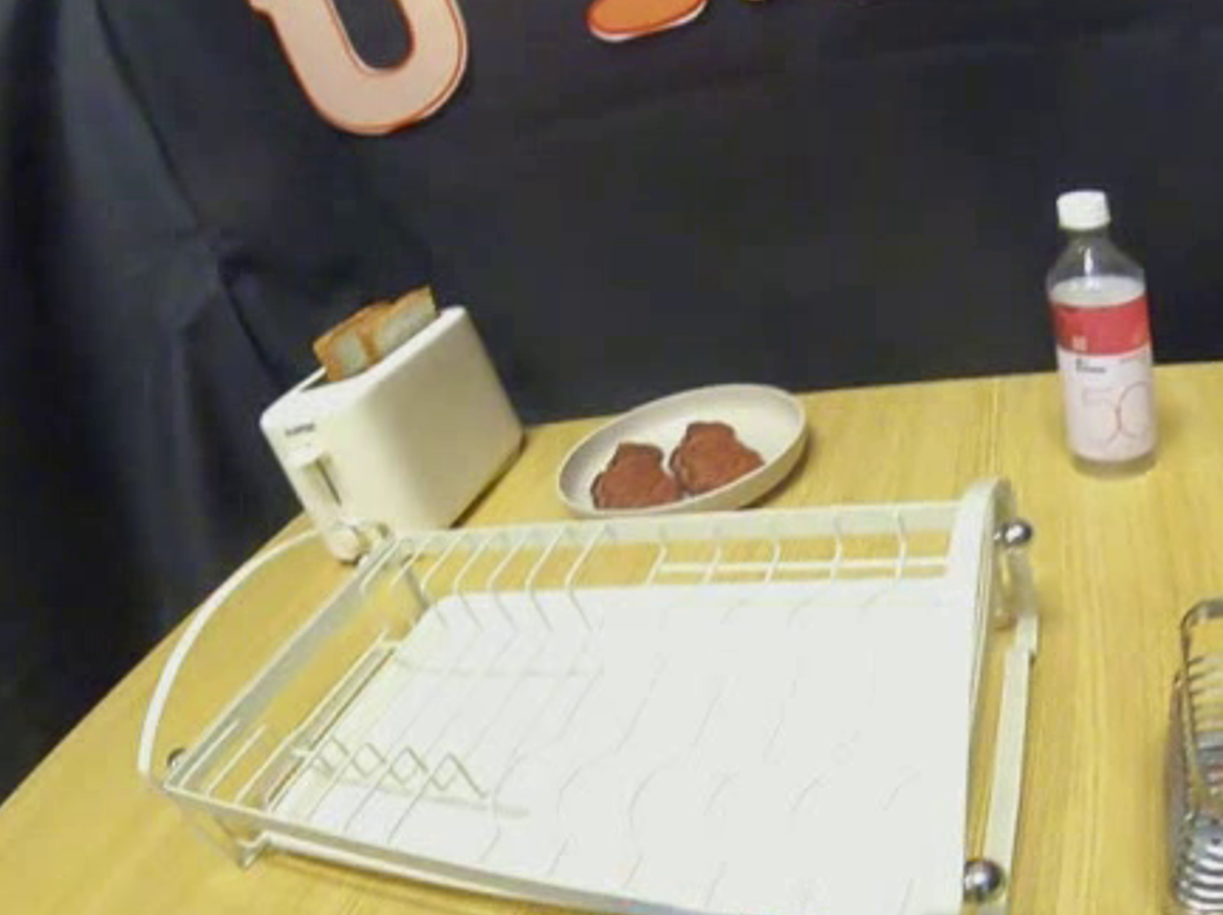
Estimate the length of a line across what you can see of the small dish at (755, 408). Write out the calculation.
Actual span ≈ 18.1 cm
Edges: (563, 464), (805, 438)
Apparent span = √((805 − 563)² + (464 − 438)²) = 243 px
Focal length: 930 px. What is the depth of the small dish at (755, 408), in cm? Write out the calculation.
Distance = focal length × actual span ÷ apparent span = 930 × 18.1 ÷ 243 = 69.3 cm
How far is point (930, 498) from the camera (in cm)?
53.8
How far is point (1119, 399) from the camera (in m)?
0.470
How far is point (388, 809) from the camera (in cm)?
42.6
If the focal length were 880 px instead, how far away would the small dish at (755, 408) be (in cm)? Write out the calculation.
Distance = focal length × actual span ÷ apparent span = 880 × 18.1 ÷ 243 = 65.5 cm
